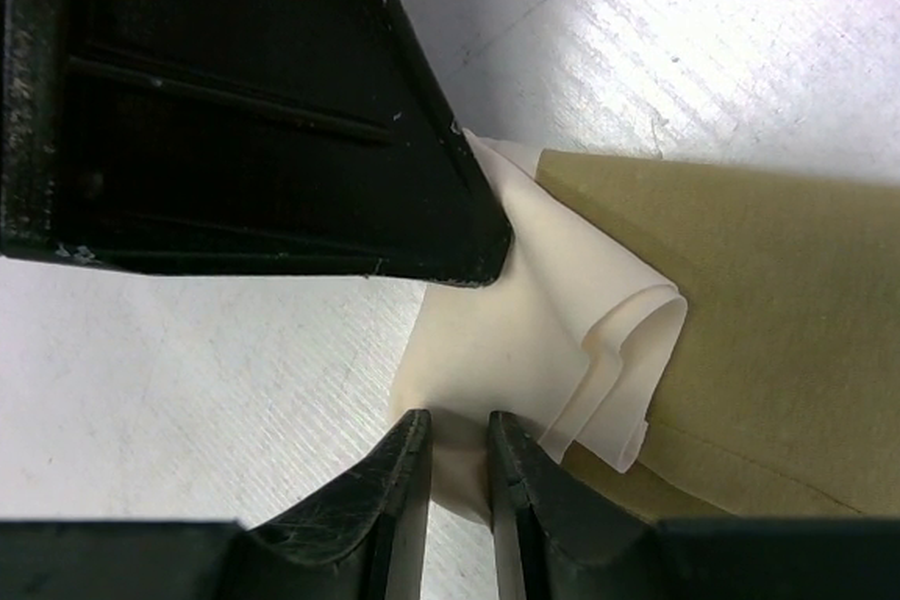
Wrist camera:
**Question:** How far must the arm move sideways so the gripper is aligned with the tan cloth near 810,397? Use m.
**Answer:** 0.072 metres to the right

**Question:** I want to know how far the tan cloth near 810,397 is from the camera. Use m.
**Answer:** ~0.120 metres

